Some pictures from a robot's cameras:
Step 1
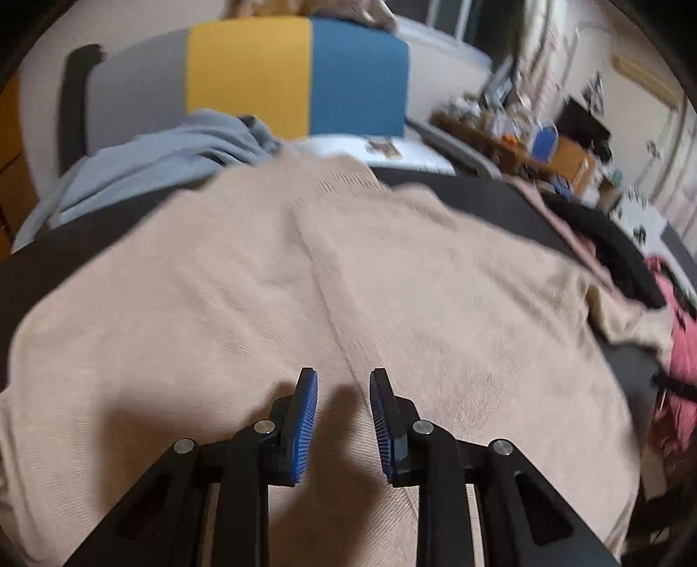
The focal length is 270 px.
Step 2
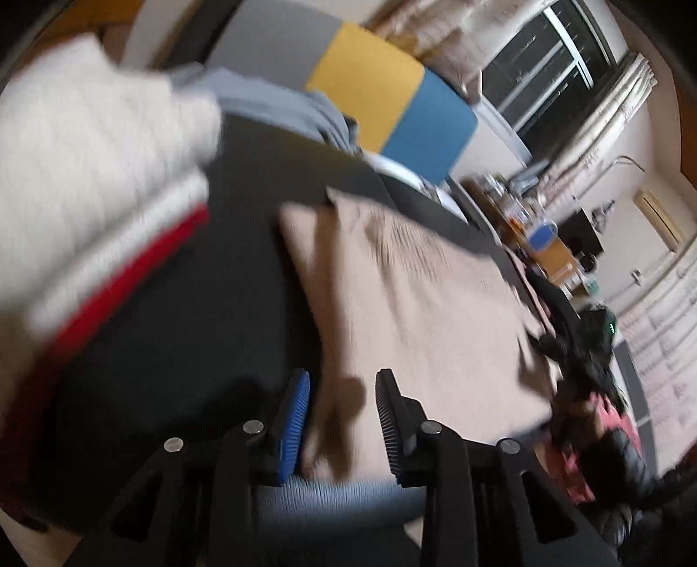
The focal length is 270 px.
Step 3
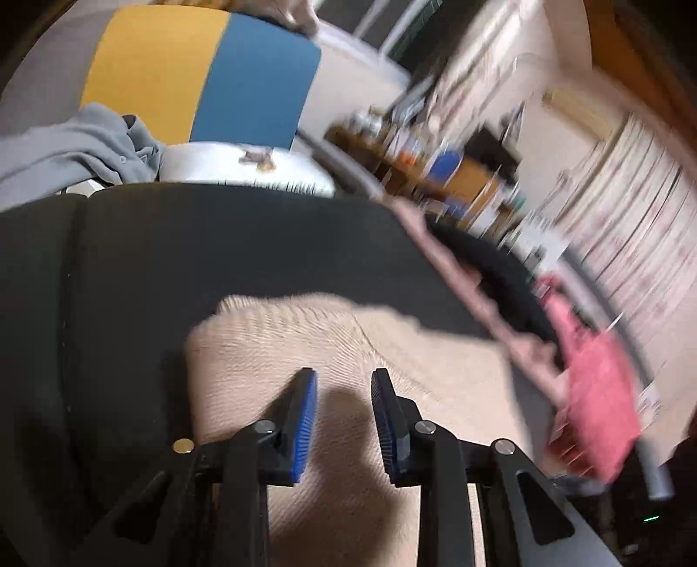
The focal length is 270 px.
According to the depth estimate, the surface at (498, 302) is 44.5cm from the camera.
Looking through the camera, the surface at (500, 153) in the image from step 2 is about 127.8cm away.
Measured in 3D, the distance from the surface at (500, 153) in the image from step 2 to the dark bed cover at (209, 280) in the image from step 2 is 178.5cm.
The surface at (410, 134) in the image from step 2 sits 91.5cm from the camera.
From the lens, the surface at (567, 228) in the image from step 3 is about 201.6cm away.
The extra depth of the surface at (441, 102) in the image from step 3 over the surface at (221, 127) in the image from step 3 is 50.6cm.
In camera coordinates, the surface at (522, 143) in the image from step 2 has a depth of 126.0cm.
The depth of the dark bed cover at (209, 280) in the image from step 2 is 16.6cm.
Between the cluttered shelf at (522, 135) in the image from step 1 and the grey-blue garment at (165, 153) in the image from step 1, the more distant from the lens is the cluttered shelf.
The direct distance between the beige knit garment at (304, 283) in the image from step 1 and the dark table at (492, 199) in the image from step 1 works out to 38.6cm.
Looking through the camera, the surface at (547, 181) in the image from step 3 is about 199.2cm away.
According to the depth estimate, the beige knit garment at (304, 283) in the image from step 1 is 18.7cm from the camera.
